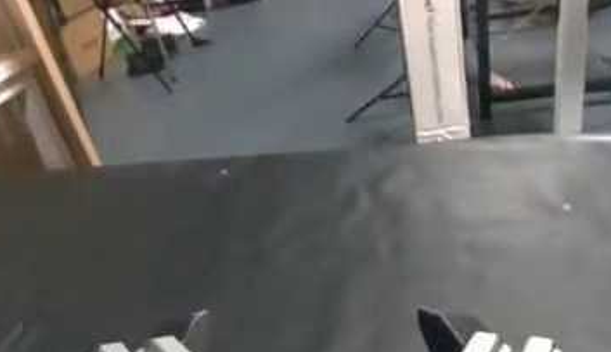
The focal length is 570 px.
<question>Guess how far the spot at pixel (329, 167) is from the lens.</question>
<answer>I'd say 49 cm.</answer>
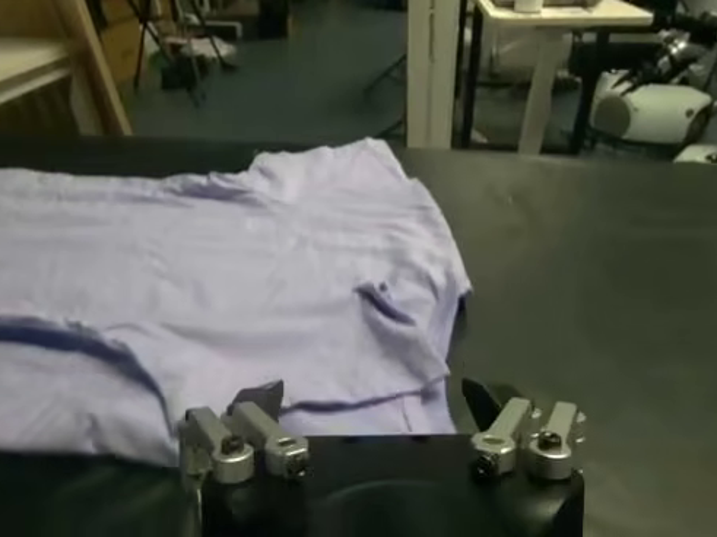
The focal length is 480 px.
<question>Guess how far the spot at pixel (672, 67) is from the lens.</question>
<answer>I'd say 171 cm.</answer>
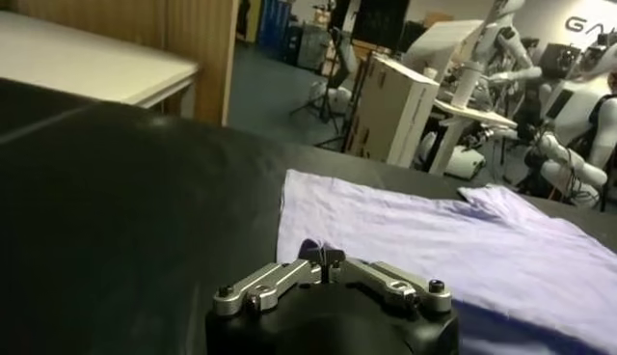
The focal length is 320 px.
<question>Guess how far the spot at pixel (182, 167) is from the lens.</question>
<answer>I'd say 44 cm.</answer>
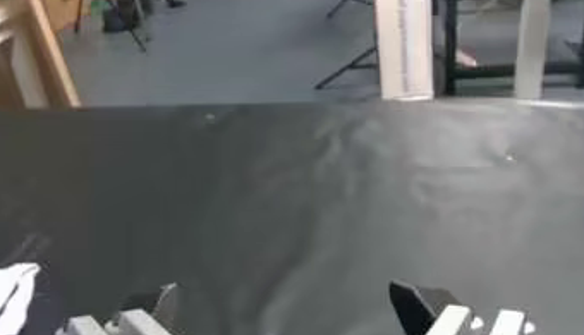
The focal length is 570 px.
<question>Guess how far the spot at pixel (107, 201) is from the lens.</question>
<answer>I'd say 47 cm.</answer>
